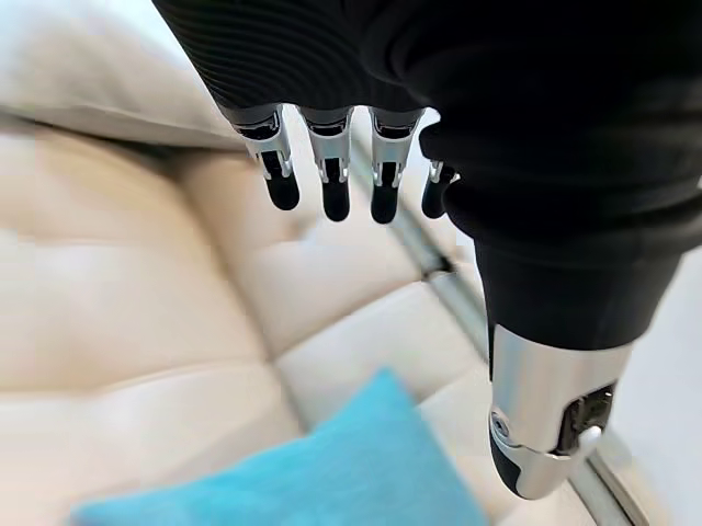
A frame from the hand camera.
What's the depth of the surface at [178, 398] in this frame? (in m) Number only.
0.339
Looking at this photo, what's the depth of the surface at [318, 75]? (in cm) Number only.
7.8
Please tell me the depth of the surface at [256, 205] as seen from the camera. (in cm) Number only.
57.5
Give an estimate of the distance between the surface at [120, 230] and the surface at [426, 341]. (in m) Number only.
0.433
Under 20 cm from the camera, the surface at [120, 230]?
no
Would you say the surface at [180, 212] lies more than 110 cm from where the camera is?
no
